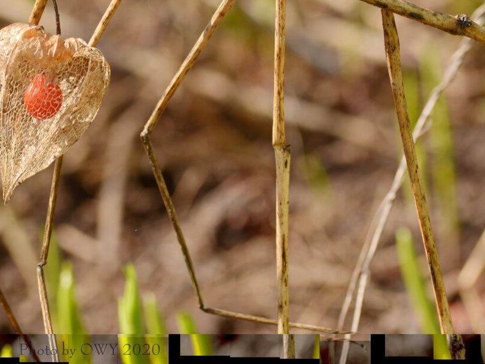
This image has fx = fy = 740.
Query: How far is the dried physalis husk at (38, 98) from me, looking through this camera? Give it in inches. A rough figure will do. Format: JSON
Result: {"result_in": 9}
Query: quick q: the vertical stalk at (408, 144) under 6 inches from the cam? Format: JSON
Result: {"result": false}
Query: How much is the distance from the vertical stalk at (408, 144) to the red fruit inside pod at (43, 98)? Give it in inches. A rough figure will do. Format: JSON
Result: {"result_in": 4}
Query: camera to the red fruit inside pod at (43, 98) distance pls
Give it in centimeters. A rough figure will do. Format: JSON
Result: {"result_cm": 23}
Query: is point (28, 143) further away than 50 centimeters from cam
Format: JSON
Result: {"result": false}
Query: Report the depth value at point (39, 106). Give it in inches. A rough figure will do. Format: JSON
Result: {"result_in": 9}
